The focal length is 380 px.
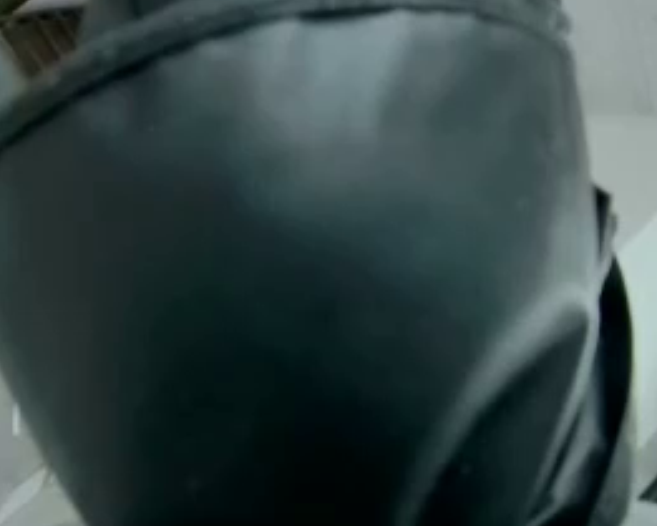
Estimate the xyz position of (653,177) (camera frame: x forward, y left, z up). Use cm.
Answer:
(109.6, -115.8, 33.4)

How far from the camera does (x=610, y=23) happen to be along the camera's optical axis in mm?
1361

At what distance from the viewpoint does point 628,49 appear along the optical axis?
1.356m

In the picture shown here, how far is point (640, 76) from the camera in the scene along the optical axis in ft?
4.501

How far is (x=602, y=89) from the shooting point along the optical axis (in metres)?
1.569

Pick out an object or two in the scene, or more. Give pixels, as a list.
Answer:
- black folded umbrella (283, 315)

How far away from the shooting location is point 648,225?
94.4 centimetres

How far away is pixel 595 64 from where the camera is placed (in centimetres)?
153.5

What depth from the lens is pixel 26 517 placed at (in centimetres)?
66.0

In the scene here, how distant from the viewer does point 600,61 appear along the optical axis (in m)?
1.503
